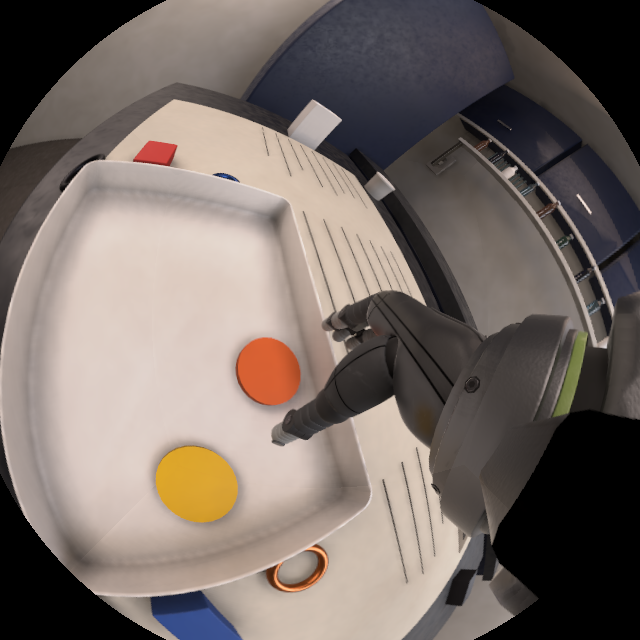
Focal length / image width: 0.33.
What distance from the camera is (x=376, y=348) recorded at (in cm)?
7.6

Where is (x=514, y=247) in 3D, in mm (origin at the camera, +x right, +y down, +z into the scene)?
(1714, -639, 1253)

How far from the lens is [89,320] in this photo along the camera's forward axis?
0.106 metres

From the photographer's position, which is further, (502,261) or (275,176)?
(502,261)

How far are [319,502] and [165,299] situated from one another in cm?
25.6

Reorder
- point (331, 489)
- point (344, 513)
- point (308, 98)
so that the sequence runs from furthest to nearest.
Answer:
point (308, 98) > point (331, 489) > point (344, 513)

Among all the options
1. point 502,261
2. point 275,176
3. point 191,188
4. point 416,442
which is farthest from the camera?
point 502,261

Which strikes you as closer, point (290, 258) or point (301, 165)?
point (290, 258)

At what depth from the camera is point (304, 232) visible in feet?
1.170

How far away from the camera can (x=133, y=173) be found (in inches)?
5.56

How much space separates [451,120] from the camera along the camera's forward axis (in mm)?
1425

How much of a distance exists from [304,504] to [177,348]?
0.635ft

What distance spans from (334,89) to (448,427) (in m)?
1.670

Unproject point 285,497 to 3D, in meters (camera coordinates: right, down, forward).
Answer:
(-0.033, 0.169, 0.152)

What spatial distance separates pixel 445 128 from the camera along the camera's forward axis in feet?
4.984

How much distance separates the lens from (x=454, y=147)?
120.1 cm

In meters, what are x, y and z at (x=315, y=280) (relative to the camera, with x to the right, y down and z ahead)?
(-0.007, -0.060, 0.319)

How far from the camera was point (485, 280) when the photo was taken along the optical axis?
1.500 meters

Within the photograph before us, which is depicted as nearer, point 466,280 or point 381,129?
point 381,129

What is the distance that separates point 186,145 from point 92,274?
0.332 metres

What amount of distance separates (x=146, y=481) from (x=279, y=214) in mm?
356

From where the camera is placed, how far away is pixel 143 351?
13.4 centimetres

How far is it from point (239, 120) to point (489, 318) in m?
2.136
